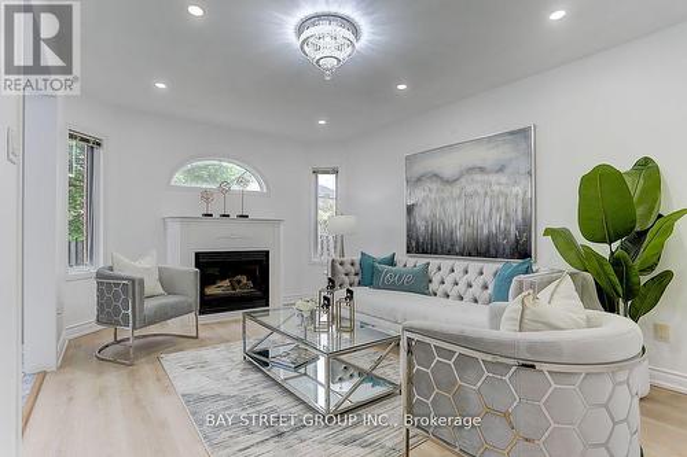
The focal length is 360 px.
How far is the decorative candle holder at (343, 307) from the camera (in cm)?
279.5
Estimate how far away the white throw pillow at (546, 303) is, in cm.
145.6
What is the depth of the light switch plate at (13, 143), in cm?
125.0
